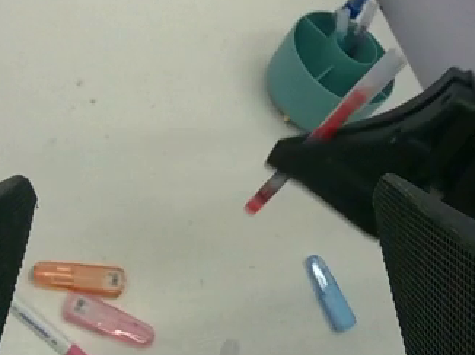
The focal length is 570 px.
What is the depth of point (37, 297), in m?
0.51
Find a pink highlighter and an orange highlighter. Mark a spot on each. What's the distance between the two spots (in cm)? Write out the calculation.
Pink highlighter: pixel (85, 310), depth ≈ 50.3 cm
Orange highlighter: pixel (95, 280), depth ≈ 52.1 cm
Offset in the image plane ≈ 2.3 cm
Depth offset = 52.1 - 50.3 = 1.8 cm
Straight-line distance = sqrt(offset in the image plane^2 + depth offset^2) = sqrt(2.3^2 + 1.8^2) = 2.9 cm
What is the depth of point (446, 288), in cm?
10.5
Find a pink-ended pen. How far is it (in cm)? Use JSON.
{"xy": [386, 70], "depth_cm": 34.2}
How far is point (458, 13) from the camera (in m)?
0.90
